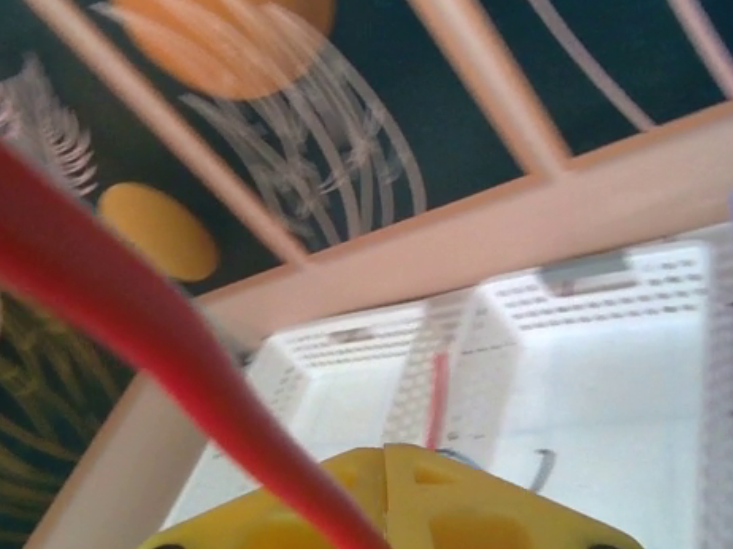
**is point (476,57) behind point (16,494) depth-wise
Reply YES or NO.**
NO

**Depth estimate for point (188,67), please.**
630 mm

**Between point (575,453) and point (353,370), how much farther out is the latter?**
253 mm

**How far is point (365,57) from me, looking through this camera?**
561 mm

